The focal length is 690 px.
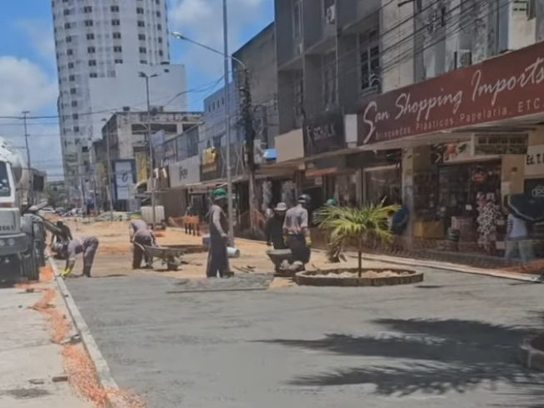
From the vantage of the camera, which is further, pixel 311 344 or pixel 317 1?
pixel 317 1

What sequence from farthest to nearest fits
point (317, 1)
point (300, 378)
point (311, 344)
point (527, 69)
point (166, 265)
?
1. point (317, 1)
2. point (166, 265)
3. point (527, 69)
4. point (311, 344)
5. point (300, 378)

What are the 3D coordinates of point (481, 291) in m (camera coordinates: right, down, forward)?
(3.59, 1.49, 11.83)

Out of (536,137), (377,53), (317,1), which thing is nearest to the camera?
(536,137)

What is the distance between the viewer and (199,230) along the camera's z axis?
131 feet

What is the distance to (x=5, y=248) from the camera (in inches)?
597

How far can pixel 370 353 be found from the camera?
723 centimetres

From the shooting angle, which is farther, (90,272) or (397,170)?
(397,170)

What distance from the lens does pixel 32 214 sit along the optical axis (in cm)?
1936

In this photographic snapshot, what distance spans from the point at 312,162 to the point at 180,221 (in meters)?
25.9

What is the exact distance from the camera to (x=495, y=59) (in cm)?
1406

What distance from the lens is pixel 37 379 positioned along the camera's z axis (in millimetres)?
7055

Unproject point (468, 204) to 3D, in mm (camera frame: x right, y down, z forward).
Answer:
(5336, 10, 18771)

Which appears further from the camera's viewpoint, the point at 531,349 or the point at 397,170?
the point at 397,170

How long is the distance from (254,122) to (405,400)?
29.7m

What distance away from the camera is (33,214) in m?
19.5

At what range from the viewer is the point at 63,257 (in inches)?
921

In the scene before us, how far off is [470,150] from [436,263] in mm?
2888

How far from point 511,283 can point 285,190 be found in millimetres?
21257

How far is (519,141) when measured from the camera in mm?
16009

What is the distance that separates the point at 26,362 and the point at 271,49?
2737cm

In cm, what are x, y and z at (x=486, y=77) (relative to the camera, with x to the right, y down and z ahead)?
(446, -263, 1433)

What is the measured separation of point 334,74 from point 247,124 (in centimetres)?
457
